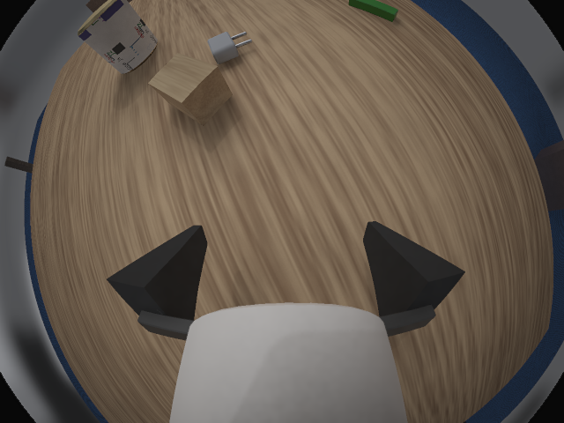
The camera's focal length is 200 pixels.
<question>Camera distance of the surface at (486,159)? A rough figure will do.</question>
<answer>12 cm</answer>
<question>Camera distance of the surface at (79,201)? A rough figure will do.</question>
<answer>17 cm</answer>
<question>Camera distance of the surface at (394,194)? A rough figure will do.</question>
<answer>13 cm</answer>
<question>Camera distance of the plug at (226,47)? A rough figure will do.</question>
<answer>14 cm</answer>
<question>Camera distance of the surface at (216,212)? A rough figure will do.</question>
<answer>14 cm</answer>
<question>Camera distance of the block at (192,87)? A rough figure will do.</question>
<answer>12 cm</answer>
